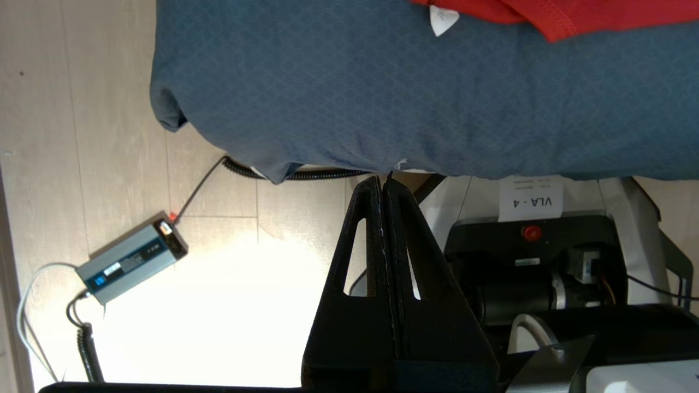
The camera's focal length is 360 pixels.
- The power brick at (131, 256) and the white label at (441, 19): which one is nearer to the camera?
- The white label.
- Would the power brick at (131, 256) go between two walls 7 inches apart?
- Yes.
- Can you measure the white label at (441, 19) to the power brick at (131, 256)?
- Approximately 34.7 inches.
